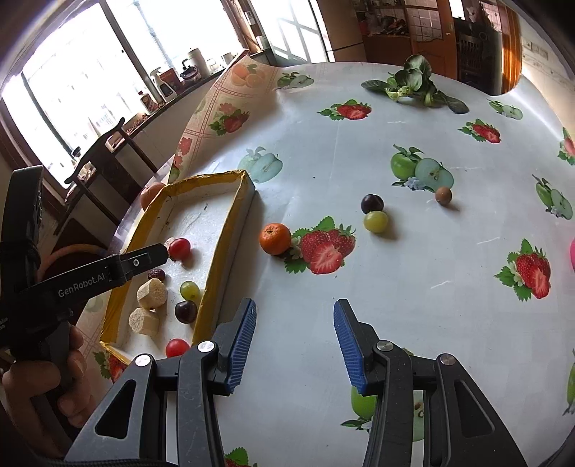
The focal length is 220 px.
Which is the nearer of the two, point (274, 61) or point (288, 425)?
point (288, 425)

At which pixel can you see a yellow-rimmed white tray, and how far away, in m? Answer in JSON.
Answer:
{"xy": [230, 230], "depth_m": 0.255}

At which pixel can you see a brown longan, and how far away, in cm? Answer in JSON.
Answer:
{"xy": [443, 196], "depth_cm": 20.7}

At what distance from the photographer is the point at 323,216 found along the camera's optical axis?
26.3 cm

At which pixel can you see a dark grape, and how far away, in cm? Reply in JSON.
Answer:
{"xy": [372, 203], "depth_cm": 22.7}

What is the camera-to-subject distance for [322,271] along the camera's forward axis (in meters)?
0.224

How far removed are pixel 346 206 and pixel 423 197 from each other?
0.324 ft

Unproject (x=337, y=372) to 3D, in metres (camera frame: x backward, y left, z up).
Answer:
(-0.162, -0.037, -0.105)

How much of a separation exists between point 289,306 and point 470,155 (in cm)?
33.4

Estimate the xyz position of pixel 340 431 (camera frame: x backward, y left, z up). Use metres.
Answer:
(-0.127, -0.037, -0.147)

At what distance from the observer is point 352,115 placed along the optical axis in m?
0.321

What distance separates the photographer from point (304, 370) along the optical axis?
17.2 centimetres

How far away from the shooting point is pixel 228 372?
69 mm

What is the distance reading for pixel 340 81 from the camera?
1.223ft

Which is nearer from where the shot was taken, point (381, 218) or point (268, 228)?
point (381, 218)

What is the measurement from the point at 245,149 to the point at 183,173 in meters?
0.160

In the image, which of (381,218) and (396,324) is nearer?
(396,324)

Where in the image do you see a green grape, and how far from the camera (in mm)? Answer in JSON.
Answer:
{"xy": [375, 221], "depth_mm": 218}

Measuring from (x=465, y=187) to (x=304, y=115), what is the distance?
0.295 m

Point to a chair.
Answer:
(104,151)

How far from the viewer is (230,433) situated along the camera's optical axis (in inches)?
5.84

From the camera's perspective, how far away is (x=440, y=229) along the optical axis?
7.99 inches
